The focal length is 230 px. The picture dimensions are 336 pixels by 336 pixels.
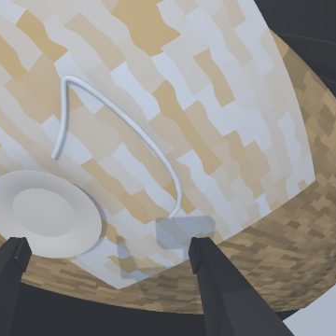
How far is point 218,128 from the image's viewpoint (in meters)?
0.25

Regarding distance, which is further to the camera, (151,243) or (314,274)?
(314,274)

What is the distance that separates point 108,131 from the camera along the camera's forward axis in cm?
22.8

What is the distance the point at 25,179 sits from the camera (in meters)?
0.23

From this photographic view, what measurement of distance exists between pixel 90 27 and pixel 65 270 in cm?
36.2

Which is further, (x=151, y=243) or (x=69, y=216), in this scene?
(x=151, y=243)

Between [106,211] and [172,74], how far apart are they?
182 millimetres

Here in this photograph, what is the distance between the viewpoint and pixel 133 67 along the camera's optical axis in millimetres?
199

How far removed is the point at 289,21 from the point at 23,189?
4.157ft

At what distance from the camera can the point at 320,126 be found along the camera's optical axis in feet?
0.91

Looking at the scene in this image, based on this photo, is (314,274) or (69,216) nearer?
(69,216)

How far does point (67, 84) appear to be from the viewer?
0.639ft

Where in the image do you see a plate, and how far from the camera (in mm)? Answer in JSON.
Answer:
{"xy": [44, 213], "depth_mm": 265}

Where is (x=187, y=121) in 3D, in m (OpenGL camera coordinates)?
(0.020, 0.047, -0.239)

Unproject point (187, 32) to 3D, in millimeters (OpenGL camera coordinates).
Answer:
(22, 123, -190)

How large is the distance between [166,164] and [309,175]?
231mm

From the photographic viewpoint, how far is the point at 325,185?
343 millimetres

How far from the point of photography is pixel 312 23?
91.3 cm
